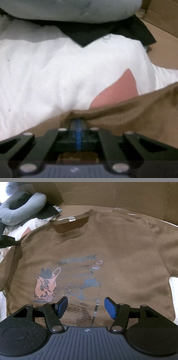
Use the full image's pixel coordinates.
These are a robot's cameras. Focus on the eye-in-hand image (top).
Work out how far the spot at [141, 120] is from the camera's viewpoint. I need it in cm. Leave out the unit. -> 16.9
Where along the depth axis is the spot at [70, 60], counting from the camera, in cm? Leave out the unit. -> 16.2
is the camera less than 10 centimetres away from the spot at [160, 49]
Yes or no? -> No.
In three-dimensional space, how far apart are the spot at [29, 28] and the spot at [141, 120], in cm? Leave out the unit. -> 17.5
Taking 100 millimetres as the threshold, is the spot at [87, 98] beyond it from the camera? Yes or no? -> Yes.
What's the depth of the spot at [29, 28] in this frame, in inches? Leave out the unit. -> 7.2
